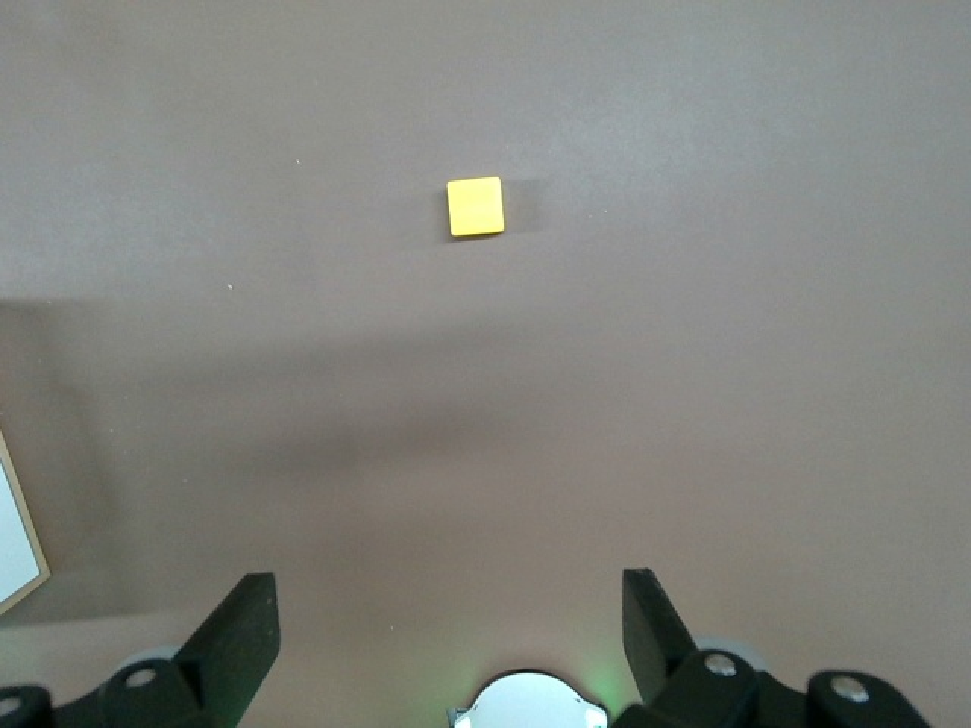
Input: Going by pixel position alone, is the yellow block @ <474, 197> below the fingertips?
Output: No.
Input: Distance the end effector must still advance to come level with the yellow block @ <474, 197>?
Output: 41.3 centimetres along the approach axis.
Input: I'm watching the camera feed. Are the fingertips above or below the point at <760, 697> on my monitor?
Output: The fingertips appear above the point at <760, 697> in the 2D image.
